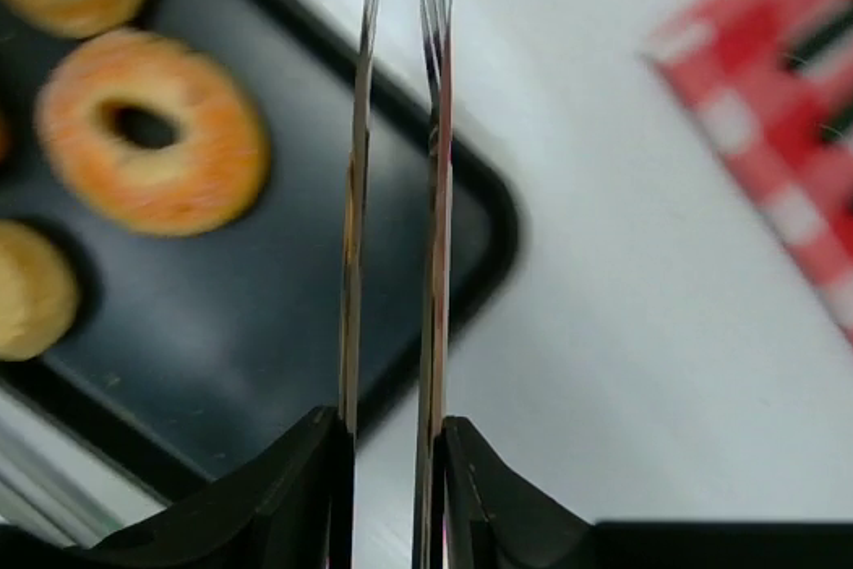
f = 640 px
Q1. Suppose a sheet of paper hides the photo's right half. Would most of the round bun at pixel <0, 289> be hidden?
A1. no

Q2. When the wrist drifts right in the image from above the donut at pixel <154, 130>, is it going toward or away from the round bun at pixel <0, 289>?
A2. away from

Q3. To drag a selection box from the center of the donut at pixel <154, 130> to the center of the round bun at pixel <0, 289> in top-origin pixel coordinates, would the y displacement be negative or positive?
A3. positive

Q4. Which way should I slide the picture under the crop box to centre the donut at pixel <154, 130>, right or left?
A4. right

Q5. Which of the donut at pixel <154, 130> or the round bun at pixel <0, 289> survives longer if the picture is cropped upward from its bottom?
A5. the donut

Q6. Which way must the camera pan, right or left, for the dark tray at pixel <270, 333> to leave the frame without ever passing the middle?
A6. right

